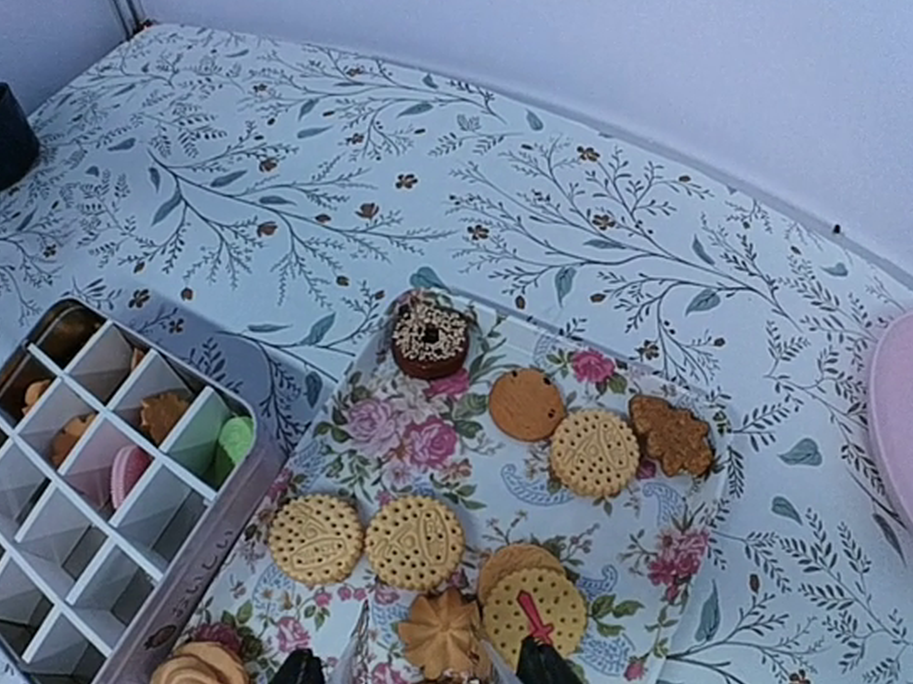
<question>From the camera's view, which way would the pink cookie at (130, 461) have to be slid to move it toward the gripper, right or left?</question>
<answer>Right</answer>
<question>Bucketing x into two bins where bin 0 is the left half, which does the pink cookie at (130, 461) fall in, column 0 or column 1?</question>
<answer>Column 0</answer>
